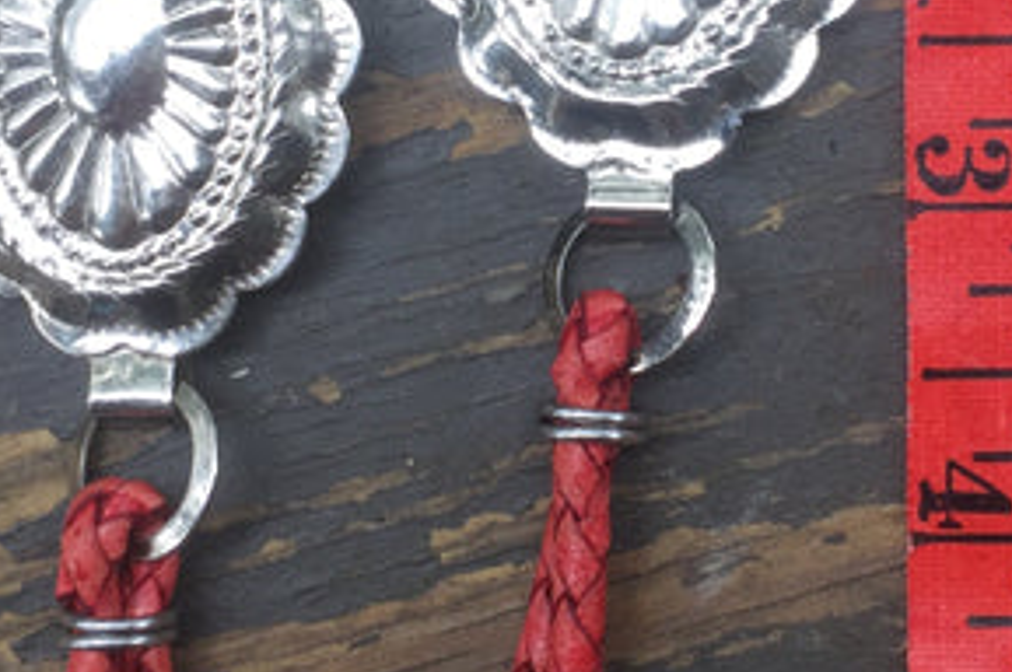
depth at the oval concho pendant near 124,47 (cm):
22.2
the red braided leather cord near 583,582 observed depth (cm):
21.1
the silver jump ring near 194,481 z distance from camera (cm):
21.8
depth to the silver connector ring near 688,288 (cm):
21.9
